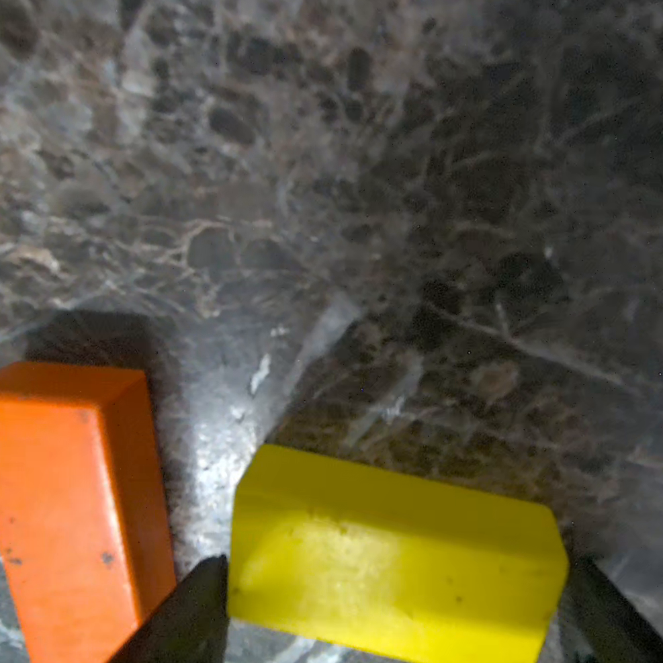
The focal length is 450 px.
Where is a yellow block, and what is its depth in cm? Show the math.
Pixel: (389, 564)
Edge pixels: (232, 525), (557, 603)
Span in pixels = sqrt((557 - 232)**2 + (603 - 525)**2) = 334 px
Actual span ~ 6.0 cm
Distance = focal length * actual span / span in pixels = 450 * 6.0 / 334 = 8.1 cm
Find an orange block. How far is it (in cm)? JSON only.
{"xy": [58, 424], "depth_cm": 8.1}
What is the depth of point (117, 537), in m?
0.088
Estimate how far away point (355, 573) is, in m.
0.083
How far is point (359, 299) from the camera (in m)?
0.083
